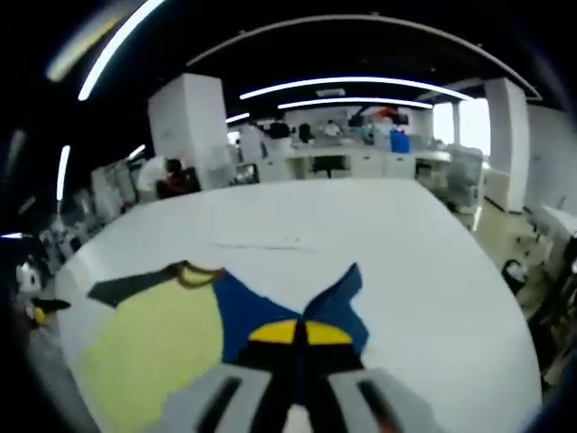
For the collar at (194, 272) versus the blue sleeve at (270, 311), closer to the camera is the blue sleeve.
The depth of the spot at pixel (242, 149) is 2.28 m.
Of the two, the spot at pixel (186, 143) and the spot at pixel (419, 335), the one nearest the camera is the spot at pixel (419, 335).
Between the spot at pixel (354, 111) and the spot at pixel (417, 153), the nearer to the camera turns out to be the spot at pixel (417, 153).
